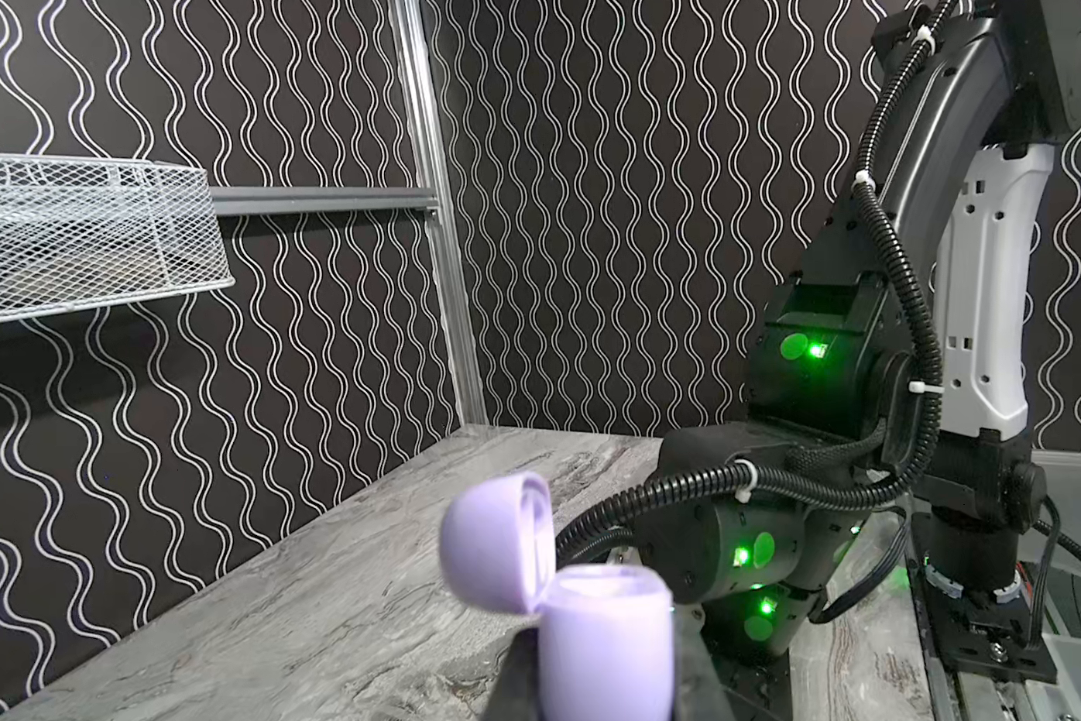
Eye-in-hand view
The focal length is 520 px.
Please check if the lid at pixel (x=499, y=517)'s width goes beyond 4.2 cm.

Nope.

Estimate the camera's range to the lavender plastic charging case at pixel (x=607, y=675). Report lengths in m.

0.070 m.

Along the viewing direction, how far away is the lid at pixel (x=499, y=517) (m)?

0.082 m.

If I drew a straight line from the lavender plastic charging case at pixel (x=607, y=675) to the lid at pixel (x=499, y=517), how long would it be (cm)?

2.7 cm.

